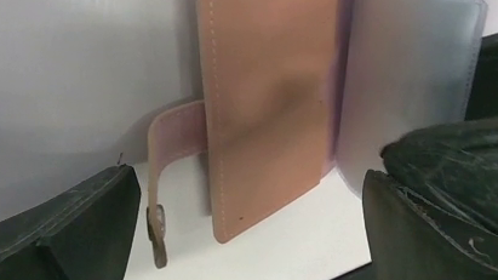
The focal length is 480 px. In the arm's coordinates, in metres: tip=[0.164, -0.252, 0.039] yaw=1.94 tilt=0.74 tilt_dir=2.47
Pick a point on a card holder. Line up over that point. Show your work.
Card holder: pixel (272, 95)
Spot straight below the gripper: (215, 146)
Offset right in the image: about 0.026 m
Offset up in the image: about 0.011 m
Image right, in the arm's axes = (cos(yaw), sin(yaw)) = (cos(1.94), sin(1.94)) = (-0.361, 0.933)
Image up, in the arm's axes = (-sin(yaw), cos(yaw)) = (-0.933, -0.361)
Move = offset right * image right + offset up * image up = 0.026 * (-0.361, 0.933) + 0.011 * (-0.933, -0.361) = (-0.020, 0.020) m
Goal = tip + move = (0.164, -0.252) + (-0.020, 0.020) = (0.144, -0.232) m
Distance to move = sqrt((-0.020)^2 + 0.020^2) = 0.028 m
Lined up before moving (within 0.02 m)? 0.028 >= 0.02, so no
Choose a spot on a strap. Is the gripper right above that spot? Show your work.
Strap: pixel (179, 130)
Spot straight below the gripper: (215, 146)
Offset right in the image: about -0.009 m
Offset up in the image: about 0.007 m
Image right, in the arm's axes = (cos(yaw), sin(yaw)) = (cos(1.94), sin(1.94)) = (-0.361, 0.933)
Image up, in the arm's axes = (-sin(yaw), cos(yaw)) = (-0.933, -0.361)
Move = offset right * image right + offset up * image up = -0.009 * (-0.361, 0.933) + 0.007 * (-0.933, -0.361) = (-0.003, -0.011) m
Goal = tip + move = (0.164, -0.252) + (-0.003, -0.011) = (0.161, -0.263) m
Distance to move = sqrt((-0.003)^2 + (-0.011)^2) = 0.011 m
Lined up (within 0.02 m)? 0.011 < 0.02, so yes
